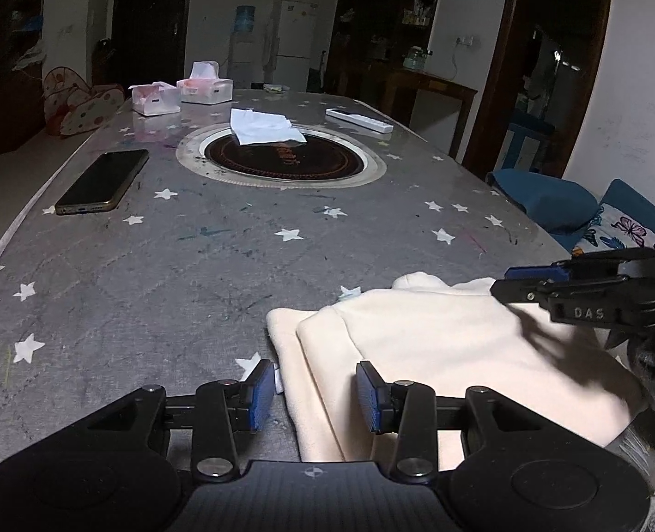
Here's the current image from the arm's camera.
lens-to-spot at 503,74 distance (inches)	77.5
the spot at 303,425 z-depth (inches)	5.8
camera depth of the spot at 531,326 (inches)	9.0
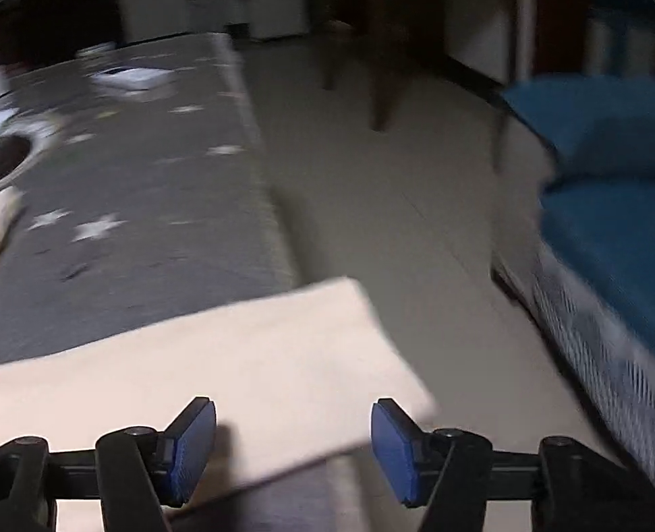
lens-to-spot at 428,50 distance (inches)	118.8
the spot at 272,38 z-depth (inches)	166.5
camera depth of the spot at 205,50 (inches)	29.2
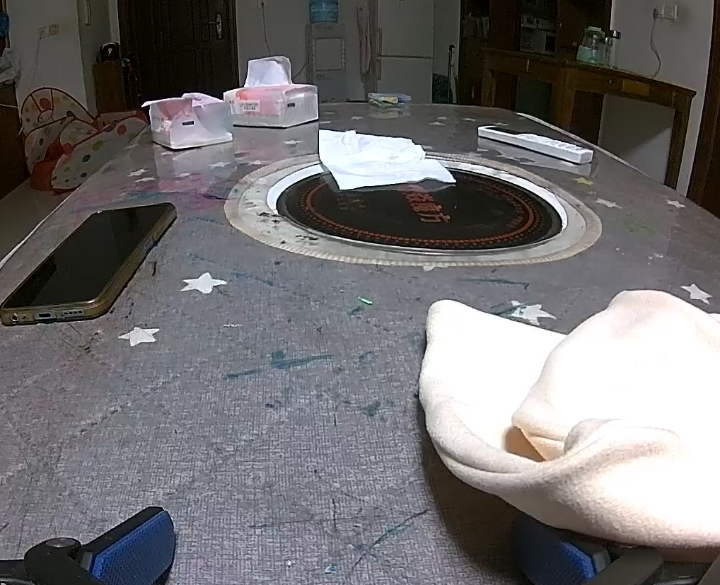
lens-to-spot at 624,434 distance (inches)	4.2
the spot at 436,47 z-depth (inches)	173.1
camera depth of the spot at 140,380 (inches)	8.4
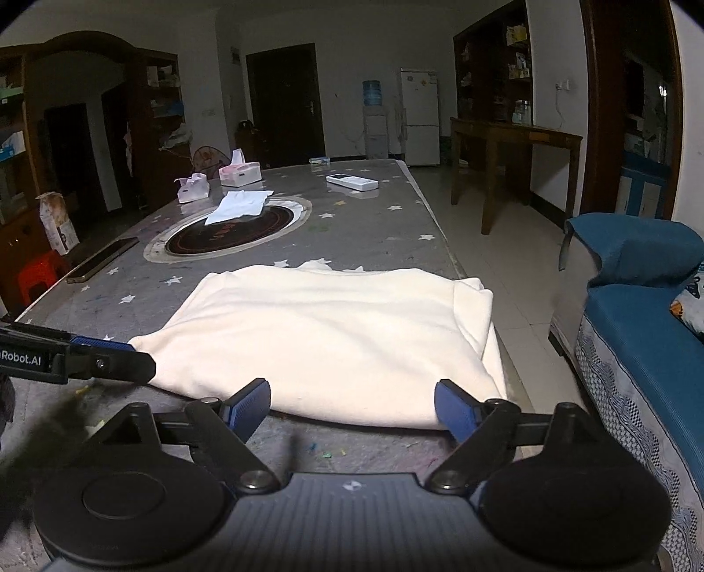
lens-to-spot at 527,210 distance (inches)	100.9
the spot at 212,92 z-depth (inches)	128.4
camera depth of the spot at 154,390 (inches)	8.4
